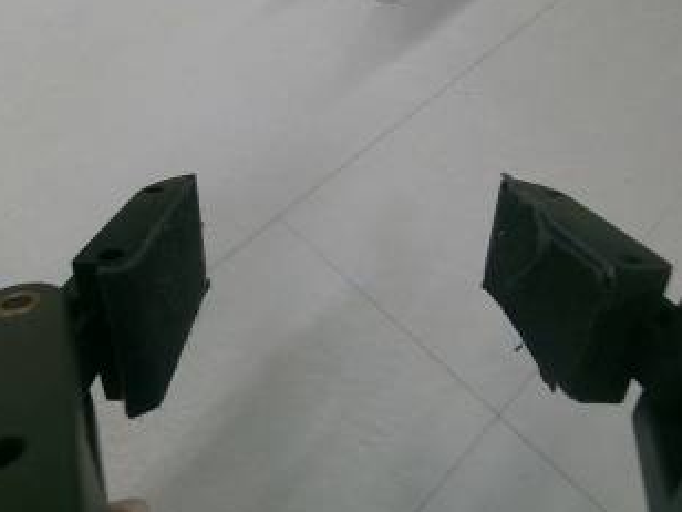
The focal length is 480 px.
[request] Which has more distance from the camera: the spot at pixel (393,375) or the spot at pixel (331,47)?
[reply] the spot at pixel (331,47)
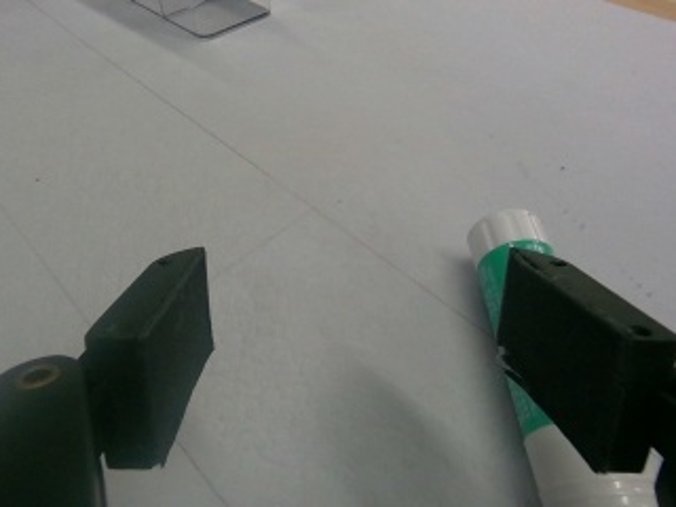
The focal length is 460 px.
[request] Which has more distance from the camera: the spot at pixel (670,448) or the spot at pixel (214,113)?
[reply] the spot at pixel (214,113)
